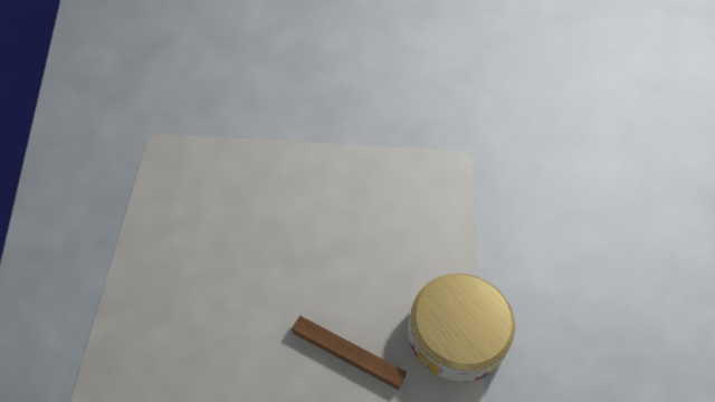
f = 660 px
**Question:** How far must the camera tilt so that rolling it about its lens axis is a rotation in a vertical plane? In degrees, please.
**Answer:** 56

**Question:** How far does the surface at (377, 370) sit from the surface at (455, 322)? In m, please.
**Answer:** 0.074

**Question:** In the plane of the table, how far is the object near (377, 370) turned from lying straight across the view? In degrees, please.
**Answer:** 29

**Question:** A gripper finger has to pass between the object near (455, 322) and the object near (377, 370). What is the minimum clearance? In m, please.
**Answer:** 0.016

